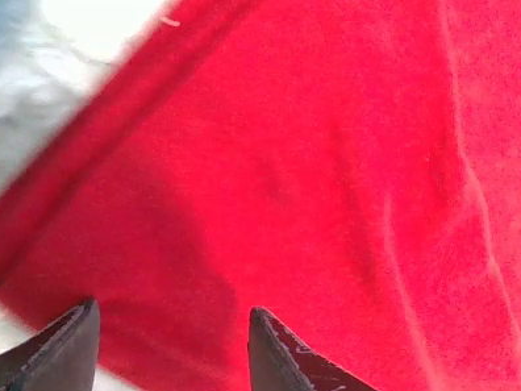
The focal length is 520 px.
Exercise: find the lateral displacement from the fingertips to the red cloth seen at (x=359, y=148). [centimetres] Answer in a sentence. The left/right displacement of the red cloth seen at (x=359, y=148) relative to the tool tip is 5.8cm to the right.
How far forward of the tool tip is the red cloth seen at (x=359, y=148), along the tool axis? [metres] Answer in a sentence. The approach-axis offset between the TCP and the red cloth seen at (x=359, y=148) is 0.048m.
